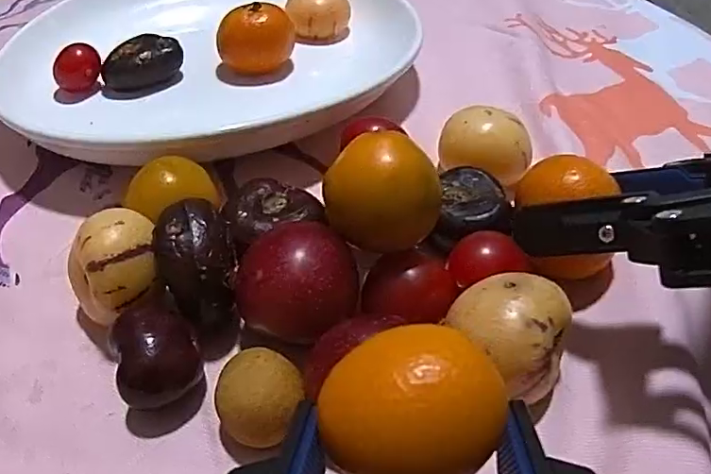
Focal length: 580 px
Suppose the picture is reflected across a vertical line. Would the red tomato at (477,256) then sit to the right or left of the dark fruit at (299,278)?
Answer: left
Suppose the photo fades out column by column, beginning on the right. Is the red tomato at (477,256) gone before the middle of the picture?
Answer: yes
